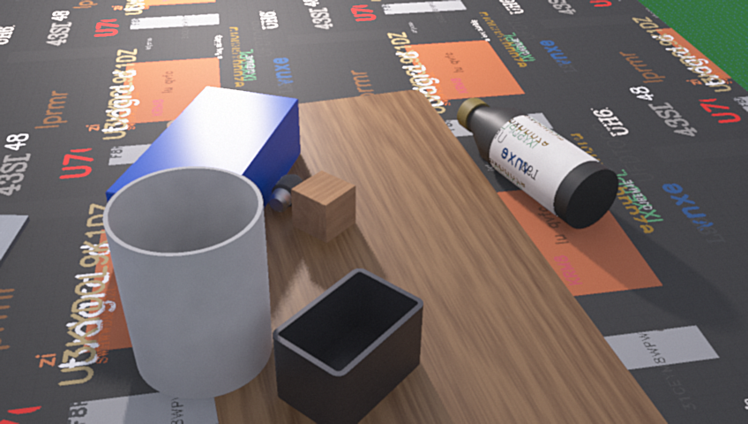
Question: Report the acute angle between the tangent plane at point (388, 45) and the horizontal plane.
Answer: 0°

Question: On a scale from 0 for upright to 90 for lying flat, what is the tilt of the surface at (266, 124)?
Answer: 90°

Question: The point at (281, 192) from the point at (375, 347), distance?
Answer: 22.3 centimetres

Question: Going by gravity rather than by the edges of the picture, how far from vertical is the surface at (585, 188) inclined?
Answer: 0°

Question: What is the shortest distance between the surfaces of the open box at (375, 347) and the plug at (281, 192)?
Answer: 14.2 centimetres

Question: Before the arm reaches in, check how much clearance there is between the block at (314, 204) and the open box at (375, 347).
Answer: 9.6 centimetres

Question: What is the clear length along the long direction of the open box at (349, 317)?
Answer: 7.6 centimetres

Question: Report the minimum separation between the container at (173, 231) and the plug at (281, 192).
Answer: 11.0 centimetres

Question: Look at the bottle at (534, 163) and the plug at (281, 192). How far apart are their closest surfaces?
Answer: 15.7 centimetres

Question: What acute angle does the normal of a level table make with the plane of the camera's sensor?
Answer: 35°

